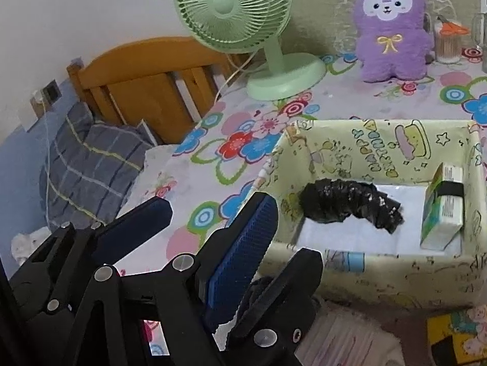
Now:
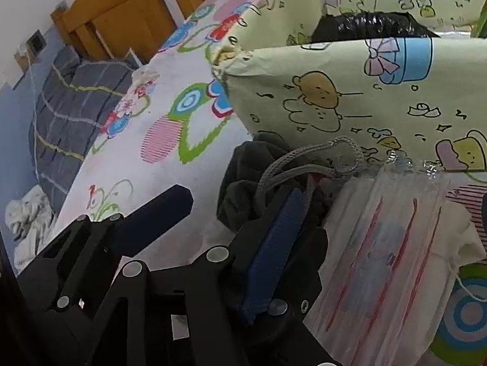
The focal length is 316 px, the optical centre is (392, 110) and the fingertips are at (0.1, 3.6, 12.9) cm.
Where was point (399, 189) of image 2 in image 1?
[346, 328]
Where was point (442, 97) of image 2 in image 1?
[375, 279]
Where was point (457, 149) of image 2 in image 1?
[393, 298]
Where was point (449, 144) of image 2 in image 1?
[387, 296]
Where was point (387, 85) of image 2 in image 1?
[340, 272]
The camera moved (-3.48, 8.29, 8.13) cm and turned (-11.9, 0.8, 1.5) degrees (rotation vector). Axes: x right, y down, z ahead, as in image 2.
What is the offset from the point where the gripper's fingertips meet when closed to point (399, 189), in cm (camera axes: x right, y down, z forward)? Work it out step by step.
In image 1: (346, 328)
Lens distortion: too large to triangulate
Estimated depth: about 13.4 cm
Right of the camera = (x - centre x) * depth / focal length = (399 - 392) * 13.4 / 316 = 0.3 cm
Down from the camera = (y - centre y) * depth / focal length = (189 - 110) * 13.4 / 316 = 3.4 cm
Offset = (right, down, depth) - fingertips = (0.3, 3.4, 13.4) - (0.1, 3.6, 12.9) = (0.2, -0.2, 0.5) cm
If I closed now, would that point be between the fingertips? maybe
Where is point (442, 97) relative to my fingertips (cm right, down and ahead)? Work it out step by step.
In image 1: (375, 279)
Lens distortion: too large to triangulate
Estimated depth: about 14.2 cm
Right of the camera = (x - centre x) * depth / focal length = (442 - 392) * 14.2 / 316 = 2.2 cm
Down from the camera = (y - centre y) * depth / focal length = (97 - 110) * 14.2 / 316 = -0.6 cm
Offset = (right, down, depth) - fingertips = (2.2, -0.6, 14.2) - (0.1, 3.6, 12.9) = (2.1, -4.2, 1.3) cm
If I closed now, would that point be between the fingertips? no
